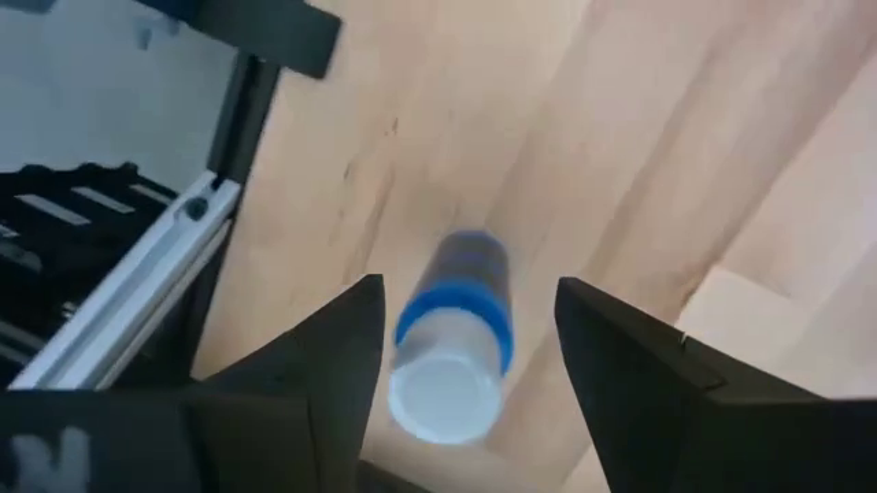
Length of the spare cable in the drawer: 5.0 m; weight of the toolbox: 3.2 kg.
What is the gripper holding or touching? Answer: It doesn't appear to be holding anything; its jaws are open on either side of an object.
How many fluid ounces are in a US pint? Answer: There are 16 US fluid ounces in a US pint.
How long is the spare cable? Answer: 5.0 m
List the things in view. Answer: Two dark gripper jaws, a container with a white top and blue band, a wooden surface, and a metal rail with dark parts at the left.
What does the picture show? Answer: A robot gripper's dark jaws are open around a small container with a white top and a blue band, above a light wooden surface.
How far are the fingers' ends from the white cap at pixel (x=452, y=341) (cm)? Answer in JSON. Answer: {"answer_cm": 1.9}
